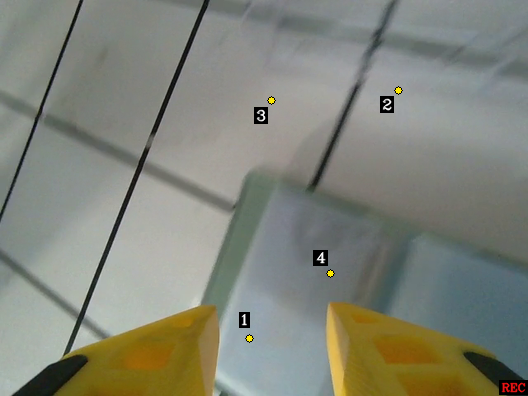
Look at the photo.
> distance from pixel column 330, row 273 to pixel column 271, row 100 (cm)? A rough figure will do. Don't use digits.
Nine centimetres.
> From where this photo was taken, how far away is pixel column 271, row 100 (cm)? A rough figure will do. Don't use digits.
Sixteen centimetres.
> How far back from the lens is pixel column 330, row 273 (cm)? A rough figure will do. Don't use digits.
Fourteen centimetres.
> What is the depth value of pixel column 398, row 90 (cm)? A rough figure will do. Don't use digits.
Fourteen centimetres.
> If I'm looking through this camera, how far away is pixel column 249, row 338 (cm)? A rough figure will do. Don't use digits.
Fifteen centimetres.
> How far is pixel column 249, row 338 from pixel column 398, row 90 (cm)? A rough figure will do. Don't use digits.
Thirteen centimetres.
